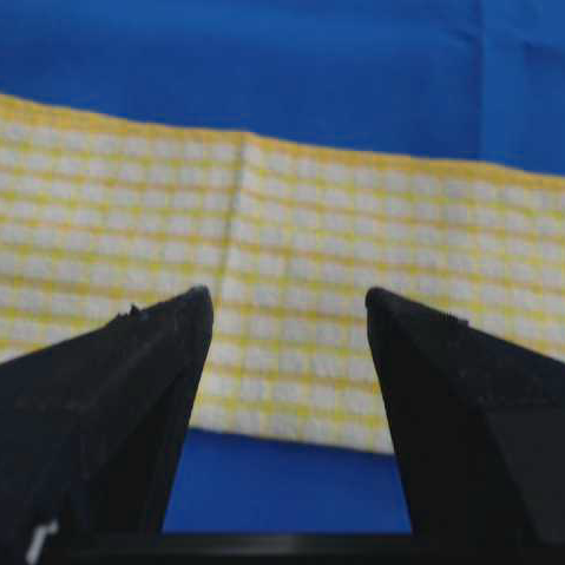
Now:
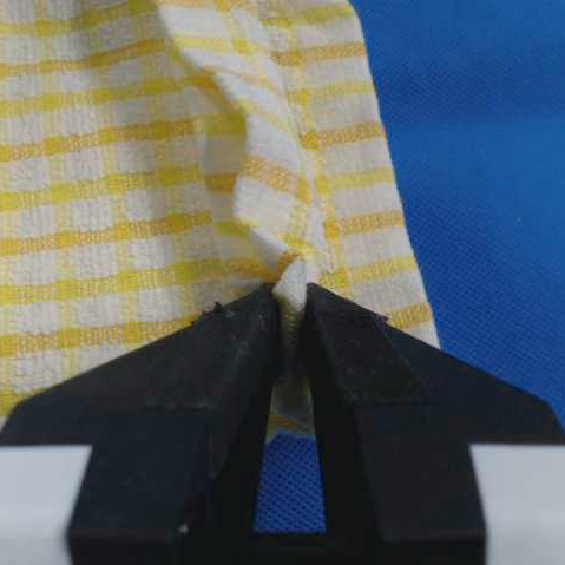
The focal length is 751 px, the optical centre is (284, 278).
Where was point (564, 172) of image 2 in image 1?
out of view
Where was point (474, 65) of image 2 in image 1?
out of view
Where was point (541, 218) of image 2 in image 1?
out of view
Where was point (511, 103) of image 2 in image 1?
out of view
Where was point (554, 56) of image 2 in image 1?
out of view
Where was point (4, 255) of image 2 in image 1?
hidden
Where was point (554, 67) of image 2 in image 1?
out of view
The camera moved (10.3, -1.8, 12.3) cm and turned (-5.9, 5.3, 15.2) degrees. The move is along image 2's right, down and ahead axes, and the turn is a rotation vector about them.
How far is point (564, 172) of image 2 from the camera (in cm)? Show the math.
In image 1: out of view, so can't triangulate
Depth by eye ≈ 21.5 cm
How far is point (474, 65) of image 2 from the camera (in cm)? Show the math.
In image 1: out of view, so can't triangulate
Depth by eye ≈ 22.6 cm
